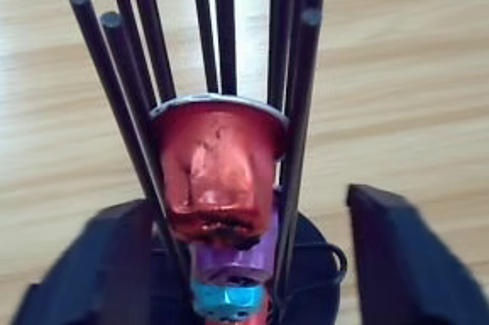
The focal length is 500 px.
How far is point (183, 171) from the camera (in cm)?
11.0
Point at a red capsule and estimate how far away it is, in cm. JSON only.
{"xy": [222, 143], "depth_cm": 10.8}
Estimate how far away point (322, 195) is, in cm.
29.8
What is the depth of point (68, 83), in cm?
33.9
